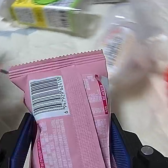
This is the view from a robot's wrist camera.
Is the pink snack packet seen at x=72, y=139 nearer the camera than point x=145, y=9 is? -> yes
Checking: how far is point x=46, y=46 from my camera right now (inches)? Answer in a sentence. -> Measured from the camera, point x=46, y=46 is 8.7 in away.
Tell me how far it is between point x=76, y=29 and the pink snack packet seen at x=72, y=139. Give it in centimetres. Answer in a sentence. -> The actual distance between point x=76, y=29 and the pink snack packet seen at x=72, y=139 is close to 16.2 cm.
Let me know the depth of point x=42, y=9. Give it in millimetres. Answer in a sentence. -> From where the picture was taken, point x=42, y=9 is about 205 mm away.
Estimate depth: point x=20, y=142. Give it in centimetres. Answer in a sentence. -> Along the camera's viewing axis, point x=20, y=142 is 7.8 cm out.
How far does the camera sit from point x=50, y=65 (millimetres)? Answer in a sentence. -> In this image, the depth of point x=50, y=65 is roughly 117 mm.
